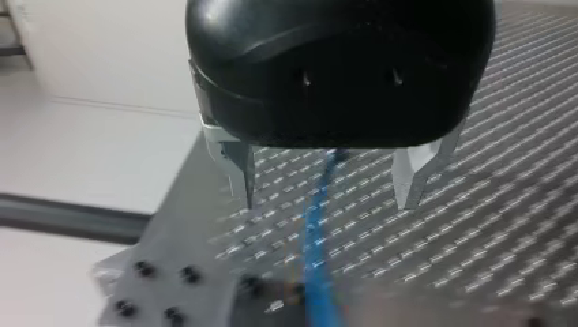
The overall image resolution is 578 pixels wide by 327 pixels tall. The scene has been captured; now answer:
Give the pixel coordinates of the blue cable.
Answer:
[316, 256]

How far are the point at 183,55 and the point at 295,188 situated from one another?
1.231m

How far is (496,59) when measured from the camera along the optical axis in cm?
54.7

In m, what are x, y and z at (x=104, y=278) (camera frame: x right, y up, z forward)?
(-0.130, -0.070, 0.285)

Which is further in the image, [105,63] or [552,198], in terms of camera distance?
[105,63]

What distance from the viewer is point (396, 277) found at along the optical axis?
276 mm

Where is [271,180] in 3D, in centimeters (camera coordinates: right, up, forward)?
(-1.8, -0.4, 34.5)

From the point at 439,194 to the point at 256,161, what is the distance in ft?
0.514

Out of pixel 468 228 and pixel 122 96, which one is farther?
pixel 122 96

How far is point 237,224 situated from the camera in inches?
12.08

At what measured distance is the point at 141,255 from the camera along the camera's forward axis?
0.920 feet

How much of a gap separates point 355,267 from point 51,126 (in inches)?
62.32

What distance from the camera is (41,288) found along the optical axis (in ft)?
3.512

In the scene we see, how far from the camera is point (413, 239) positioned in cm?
30.2

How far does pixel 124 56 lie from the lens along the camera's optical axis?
4.795ft

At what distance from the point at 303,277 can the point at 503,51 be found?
47.3 centimetres

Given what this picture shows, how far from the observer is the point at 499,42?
0.591 metres

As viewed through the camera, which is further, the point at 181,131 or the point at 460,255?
the point at 181,131
